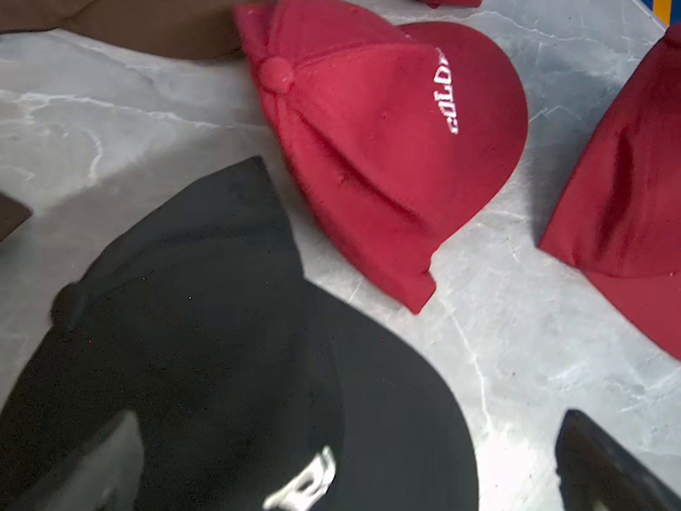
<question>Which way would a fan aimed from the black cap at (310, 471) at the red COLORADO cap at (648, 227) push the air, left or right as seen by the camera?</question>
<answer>right</answer>
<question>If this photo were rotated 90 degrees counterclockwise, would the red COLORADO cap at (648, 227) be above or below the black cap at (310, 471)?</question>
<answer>above</answer>
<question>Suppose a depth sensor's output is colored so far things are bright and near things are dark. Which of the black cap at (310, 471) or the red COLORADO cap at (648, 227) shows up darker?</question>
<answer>the black cap</answer>
